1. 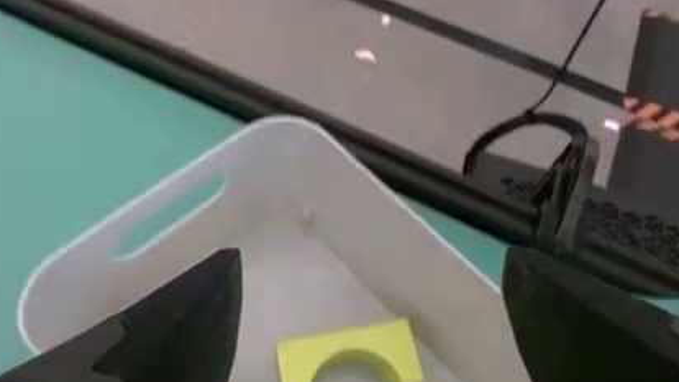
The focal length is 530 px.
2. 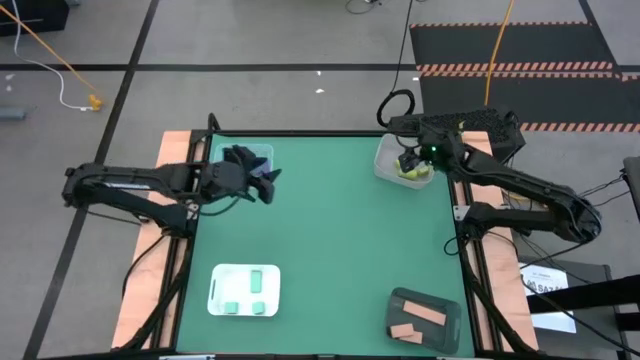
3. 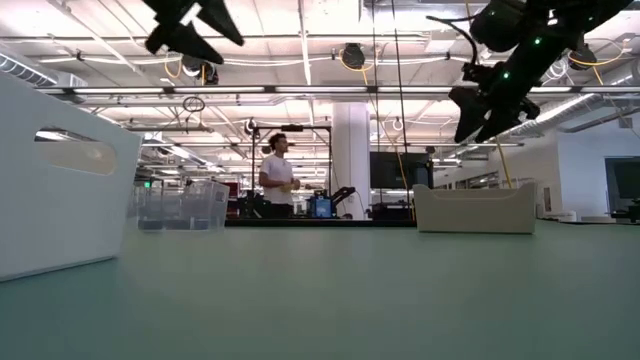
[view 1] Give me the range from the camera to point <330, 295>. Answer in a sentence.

The photo places point <330, 295> at a depth of 27.2 cm.

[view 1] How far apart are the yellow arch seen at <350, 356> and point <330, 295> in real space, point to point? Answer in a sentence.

The yellow arch seen at <350, 356> and point <330, 295> are 3.9 cm apart.

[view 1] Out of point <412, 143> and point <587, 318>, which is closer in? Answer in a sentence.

Weighing point <412, 143> against point <587, 318> for camera distance, the nearer is point <587, 318>.

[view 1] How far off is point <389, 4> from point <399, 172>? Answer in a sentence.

Measured point to point, point <399, 172> and point <389, 4> are 147.8 cm apart.

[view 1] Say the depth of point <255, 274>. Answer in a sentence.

The photo places point <255, 274> at a depth of 27.4 cm.

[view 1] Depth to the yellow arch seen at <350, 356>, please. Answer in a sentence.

The depth of the yellow arch seen at <350, 356> is 24.1 cm.

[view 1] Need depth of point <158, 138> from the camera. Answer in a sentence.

Point <158, 138> lies at roughly 31.2 cm from the camera.

